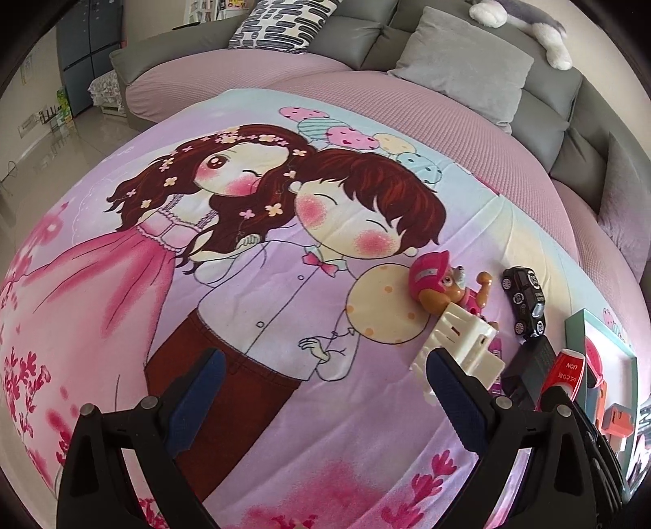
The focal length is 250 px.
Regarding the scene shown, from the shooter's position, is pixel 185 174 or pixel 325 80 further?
pixel 325 80

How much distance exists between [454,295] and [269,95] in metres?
0.391

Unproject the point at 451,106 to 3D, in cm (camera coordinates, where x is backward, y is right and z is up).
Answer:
(-45.2, 31.9, 43.5)

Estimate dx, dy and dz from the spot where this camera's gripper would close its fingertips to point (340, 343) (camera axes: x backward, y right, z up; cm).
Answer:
(-1.8, 1.0, -0.3)

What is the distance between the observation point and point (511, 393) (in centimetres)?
13.5

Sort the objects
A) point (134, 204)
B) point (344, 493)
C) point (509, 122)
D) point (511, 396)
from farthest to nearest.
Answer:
point (509, 122) → point (134, 204) → point (511, 396) → point (344, 493)

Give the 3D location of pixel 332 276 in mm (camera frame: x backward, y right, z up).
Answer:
(-171, 5, 3)

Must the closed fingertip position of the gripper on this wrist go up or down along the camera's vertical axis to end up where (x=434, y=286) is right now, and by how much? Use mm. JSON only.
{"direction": "up", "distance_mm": 31}

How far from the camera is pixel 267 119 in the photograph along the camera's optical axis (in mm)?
254

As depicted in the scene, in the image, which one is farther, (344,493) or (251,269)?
(251,269)

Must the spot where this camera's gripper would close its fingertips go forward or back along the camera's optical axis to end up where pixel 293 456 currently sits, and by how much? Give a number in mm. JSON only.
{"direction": "back", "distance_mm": 21}

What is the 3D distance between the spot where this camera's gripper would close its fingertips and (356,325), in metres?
0.034

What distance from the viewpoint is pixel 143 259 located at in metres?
0.150

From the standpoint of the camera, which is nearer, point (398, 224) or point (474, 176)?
point (398, 224)

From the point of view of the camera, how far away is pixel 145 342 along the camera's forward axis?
12.3 centimetres

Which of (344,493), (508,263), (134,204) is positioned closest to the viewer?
(344,493)

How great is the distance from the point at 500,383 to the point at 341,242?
16.2 centimetres

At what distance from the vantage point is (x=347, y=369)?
0.140 metres

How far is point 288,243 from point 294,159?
97 mm

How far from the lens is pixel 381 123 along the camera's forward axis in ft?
1.094

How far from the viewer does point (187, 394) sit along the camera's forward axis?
0.238 feet

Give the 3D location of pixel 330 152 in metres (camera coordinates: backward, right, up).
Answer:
(-0.232, 0.006, 0.130)

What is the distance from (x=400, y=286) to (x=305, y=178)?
122 mm

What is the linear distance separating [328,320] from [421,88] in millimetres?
686

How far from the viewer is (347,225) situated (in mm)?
191

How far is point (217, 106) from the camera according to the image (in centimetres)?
27.5

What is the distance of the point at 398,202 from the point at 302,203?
0.284 feet
